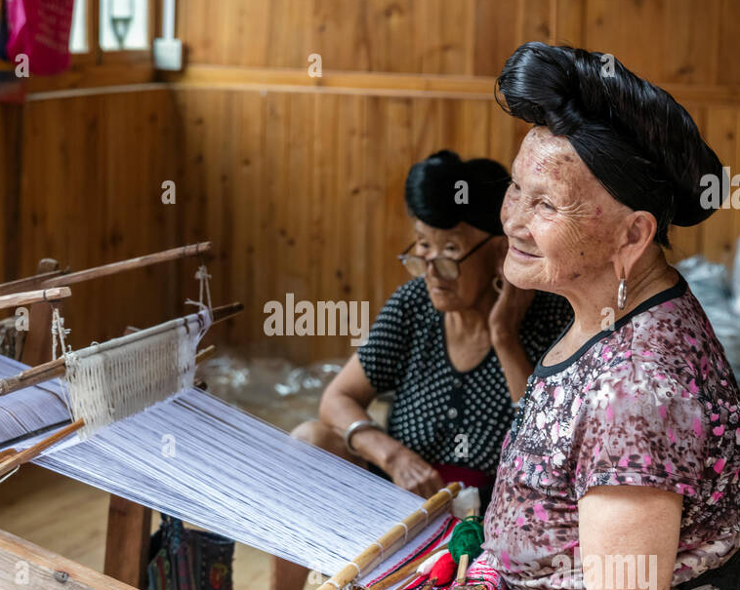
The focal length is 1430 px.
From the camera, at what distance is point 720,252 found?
513 centimetres

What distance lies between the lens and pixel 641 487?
1.40 m

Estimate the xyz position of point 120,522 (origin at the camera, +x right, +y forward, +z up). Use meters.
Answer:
(-0.41, 2.36, -0.38)

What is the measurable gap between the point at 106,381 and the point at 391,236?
3.62 metres

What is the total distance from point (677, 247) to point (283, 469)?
345cm

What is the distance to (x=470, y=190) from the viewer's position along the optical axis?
2574 millimetres

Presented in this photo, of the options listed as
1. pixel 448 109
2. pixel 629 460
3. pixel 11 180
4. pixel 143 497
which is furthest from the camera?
pixel 448 109

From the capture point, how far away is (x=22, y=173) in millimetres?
4596

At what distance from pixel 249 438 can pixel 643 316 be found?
0.72 meters

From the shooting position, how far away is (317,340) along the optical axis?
569cm

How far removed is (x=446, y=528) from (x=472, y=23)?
12.2 feet

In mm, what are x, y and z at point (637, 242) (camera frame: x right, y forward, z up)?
(282, 1533, 55)

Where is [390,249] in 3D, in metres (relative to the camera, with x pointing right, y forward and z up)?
(0.08, 5.51, 0.17)

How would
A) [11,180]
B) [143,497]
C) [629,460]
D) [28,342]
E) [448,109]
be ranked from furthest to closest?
[448,109] → [11,180] → [28,342] → [143,497] → [629,460]

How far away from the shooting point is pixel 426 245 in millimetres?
2589

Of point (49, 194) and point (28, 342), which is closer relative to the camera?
point (28, 342)

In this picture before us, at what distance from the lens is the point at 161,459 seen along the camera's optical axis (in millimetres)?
1865

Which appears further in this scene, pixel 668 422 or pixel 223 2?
pixel 223 2

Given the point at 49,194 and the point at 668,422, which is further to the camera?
the point at 49,194

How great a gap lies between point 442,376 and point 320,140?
3.01 metres

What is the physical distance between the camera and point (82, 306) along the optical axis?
495 cm

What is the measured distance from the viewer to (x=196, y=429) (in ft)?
6.55

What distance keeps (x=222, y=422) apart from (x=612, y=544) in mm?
785
